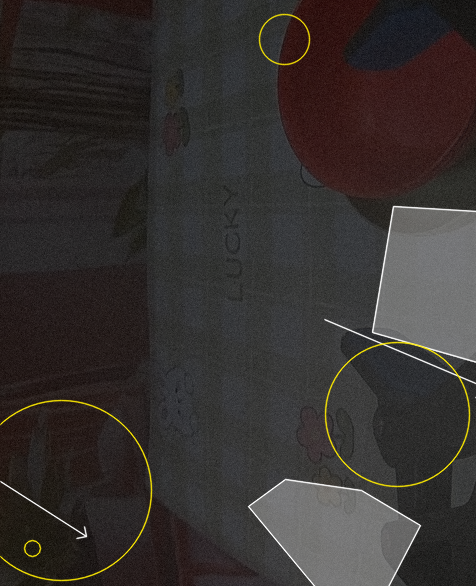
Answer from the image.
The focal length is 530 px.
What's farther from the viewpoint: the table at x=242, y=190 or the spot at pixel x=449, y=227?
the table at x=242, y=190
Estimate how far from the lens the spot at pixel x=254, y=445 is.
roughly 16.6 inches
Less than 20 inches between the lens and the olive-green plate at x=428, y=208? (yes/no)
yes
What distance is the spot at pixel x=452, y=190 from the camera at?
roughly 9.3 inches
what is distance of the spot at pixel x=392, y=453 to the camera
roughly 3.8 inches
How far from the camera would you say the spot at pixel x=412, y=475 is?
roughly 3.7 inches
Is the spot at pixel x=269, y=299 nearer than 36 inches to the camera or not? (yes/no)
yes
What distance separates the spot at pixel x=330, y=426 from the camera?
roughly 13.9 inches
